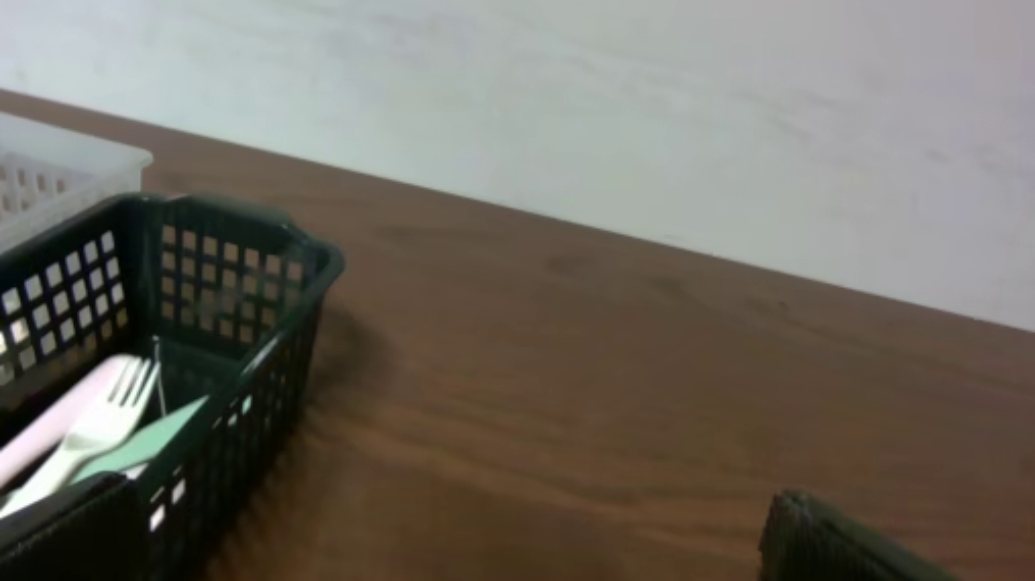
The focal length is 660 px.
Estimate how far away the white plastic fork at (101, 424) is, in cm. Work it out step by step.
Real size ≈ 8.5 cm
Endpoints: (5, 504), (158, 378)
Size in the image = √((158 − 5)² + (504 − 378)²) = 198 px
Distance = focal length × real size ÷ size in the image = 660 × 8.5 ÷ 198 = 28.3 cm
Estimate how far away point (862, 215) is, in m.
0.563
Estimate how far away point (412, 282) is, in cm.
48.5
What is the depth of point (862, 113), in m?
0.524
